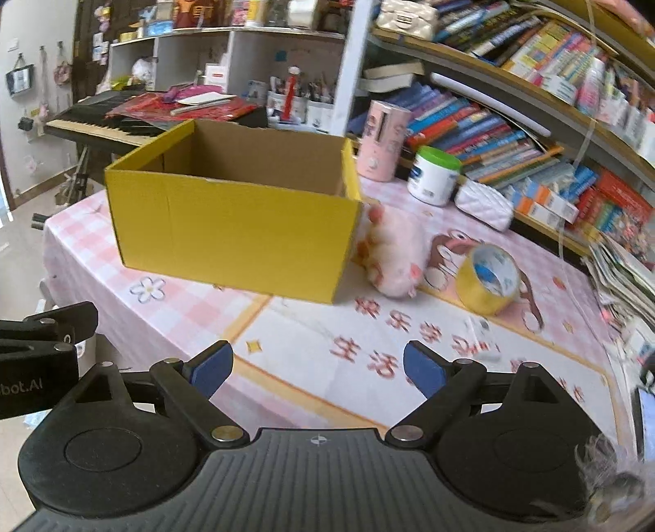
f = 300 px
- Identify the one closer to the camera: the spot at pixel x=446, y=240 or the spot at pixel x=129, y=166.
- The spot at pixel x=129, y=166
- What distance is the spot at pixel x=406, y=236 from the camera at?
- 321 millimetres
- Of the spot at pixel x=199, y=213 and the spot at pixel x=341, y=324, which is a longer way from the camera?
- The spot at pixel x=341, y=324
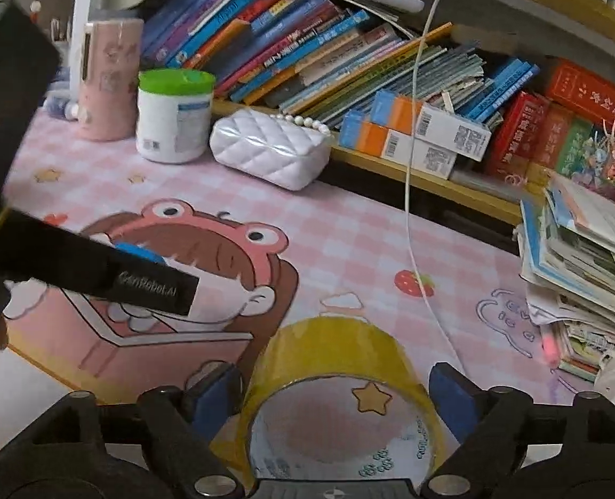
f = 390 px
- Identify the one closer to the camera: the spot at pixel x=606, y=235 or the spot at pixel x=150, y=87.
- The spot at pixel x=606, y=235
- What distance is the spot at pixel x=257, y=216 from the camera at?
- 383 millimetres
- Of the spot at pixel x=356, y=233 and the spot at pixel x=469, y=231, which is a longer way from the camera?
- The spot at pixel x=469, y=231
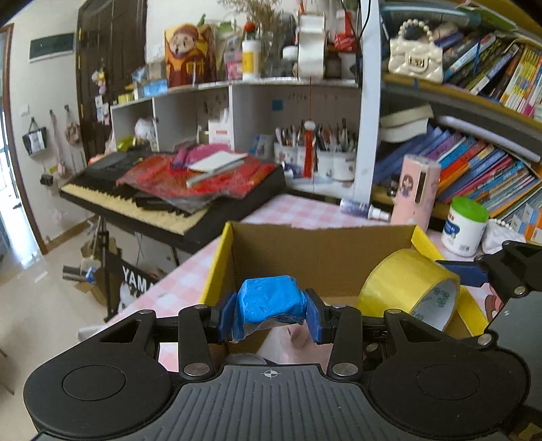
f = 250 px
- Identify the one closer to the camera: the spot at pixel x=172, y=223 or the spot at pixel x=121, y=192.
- The spot at pixel x=172, y=223
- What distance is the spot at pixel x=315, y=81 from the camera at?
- 531 millimetres
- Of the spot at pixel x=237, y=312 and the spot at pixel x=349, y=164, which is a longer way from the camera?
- The spot at pixel x=349, y=164
